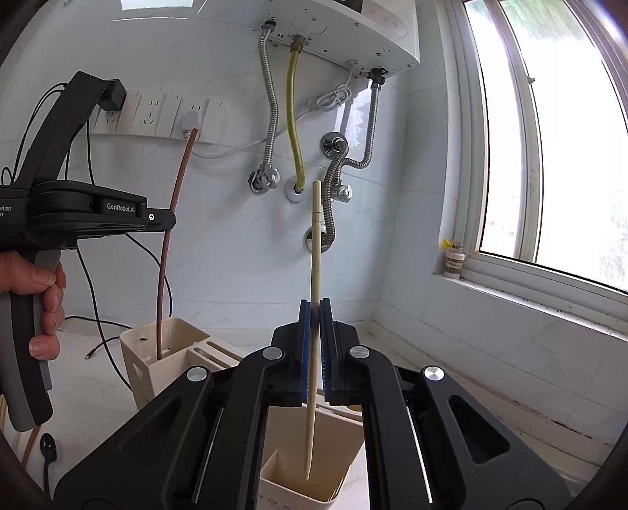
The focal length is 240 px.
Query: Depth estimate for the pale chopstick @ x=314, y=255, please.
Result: 13.3 centimeters
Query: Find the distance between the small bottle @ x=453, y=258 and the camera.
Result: 47.1 centimeters
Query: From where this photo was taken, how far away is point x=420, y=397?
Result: 6.1 centimeters
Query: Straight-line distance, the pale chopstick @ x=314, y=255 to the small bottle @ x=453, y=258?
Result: 46.0 centimeters
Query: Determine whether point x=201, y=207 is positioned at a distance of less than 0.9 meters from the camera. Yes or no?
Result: yes
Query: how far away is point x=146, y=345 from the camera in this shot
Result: 18.0 centimeters
